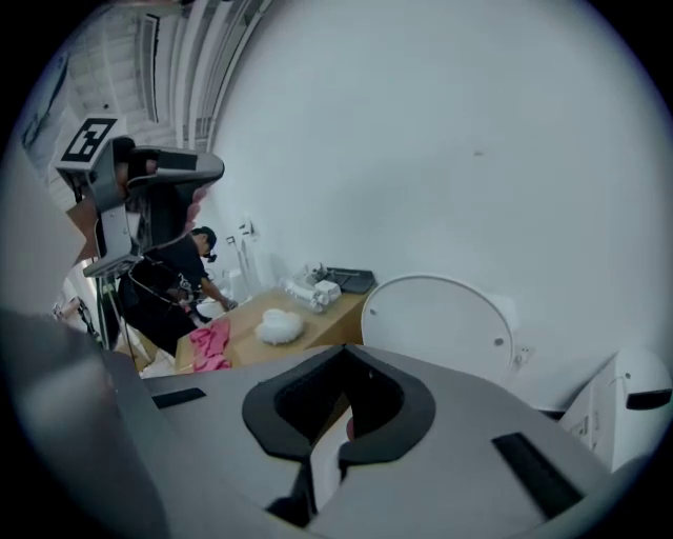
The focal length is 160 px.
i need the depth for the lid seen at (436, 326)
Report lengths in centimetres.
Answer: 29.1 cm
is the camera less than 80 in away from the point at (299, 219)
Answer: yes
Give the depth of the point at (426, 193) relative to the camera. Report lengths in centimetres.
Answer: 39.9 cm
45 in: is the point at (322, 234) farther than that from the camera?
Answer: no
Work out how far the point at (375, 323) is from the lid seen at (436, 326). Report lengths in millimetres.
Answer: 153 mm
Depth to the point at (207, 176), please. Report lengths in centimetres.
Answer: 12.8 cm
